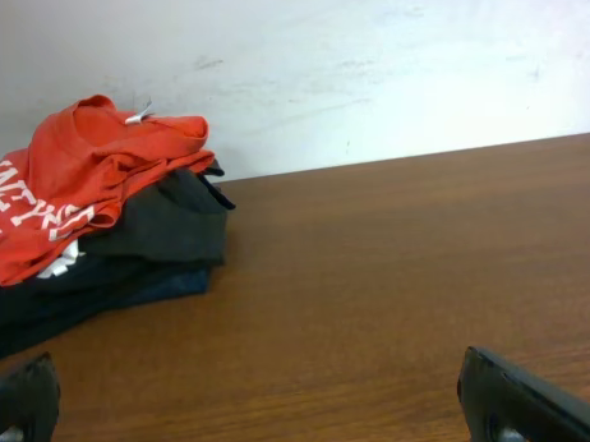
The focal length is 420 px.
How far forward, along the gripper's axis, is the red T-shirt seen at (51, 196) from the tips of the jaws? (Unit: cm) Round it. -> about 28 centimeters
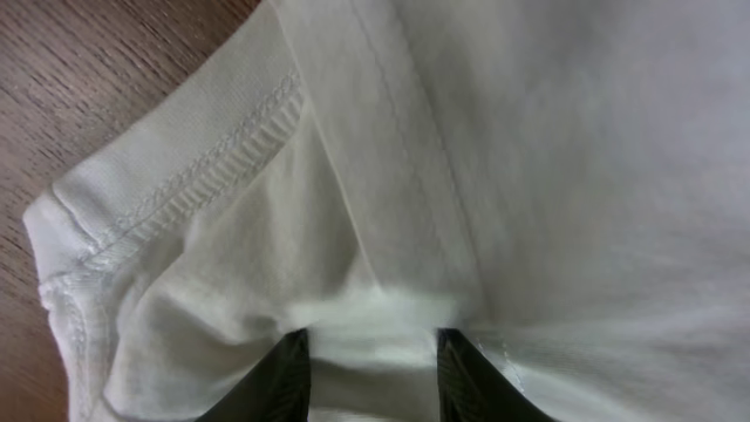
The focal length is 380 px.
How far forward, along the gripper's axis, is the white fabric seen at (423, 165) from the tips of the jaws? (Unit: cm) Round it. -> about 1 centimeter
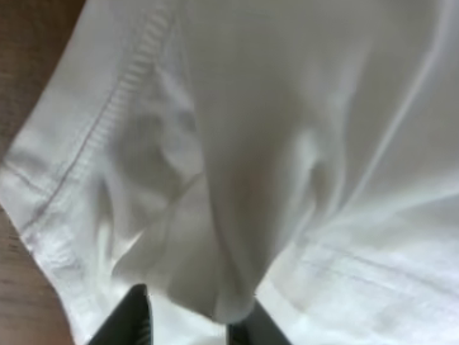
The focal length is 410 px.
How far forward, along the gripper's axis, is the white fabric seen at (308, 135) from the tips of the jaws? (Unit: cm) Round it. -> about 4 centimeters
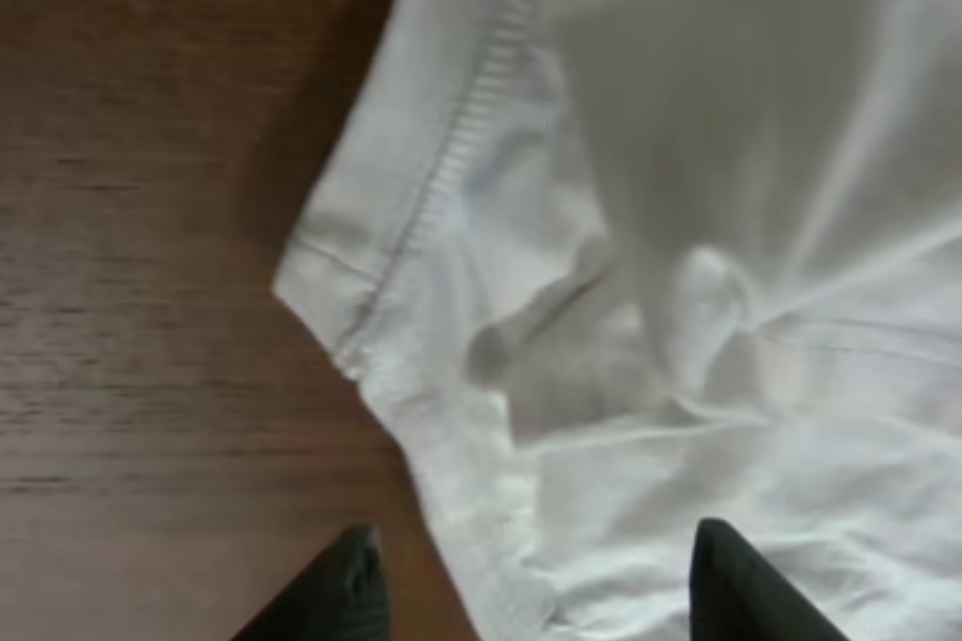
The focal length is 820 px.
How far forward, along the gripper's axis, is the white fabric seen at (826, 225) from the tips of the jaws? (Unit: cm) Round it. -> about 8 centimeters
